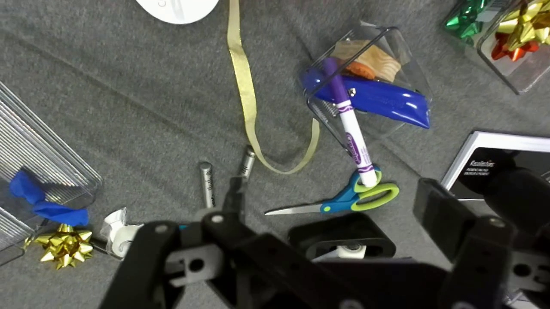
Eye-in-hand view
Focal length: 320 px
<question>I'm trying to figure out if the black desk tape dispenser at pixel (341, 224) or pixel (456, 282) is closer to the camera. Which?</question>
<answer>pixel (456, 282)</answer>
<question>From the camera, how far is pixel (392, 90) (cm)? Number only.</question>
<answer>31.3</answer>
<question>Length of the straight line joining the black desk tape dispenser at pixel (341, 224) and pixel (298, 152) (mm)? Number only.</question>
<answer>160</answer>
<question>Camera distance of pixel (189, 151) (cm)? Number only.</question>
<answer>38.3</answer>
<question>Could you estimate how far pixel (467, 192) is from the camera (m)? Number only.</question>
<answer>0.517</answer>
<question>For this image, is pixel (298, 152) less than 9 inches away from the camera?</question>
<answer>no</answer>
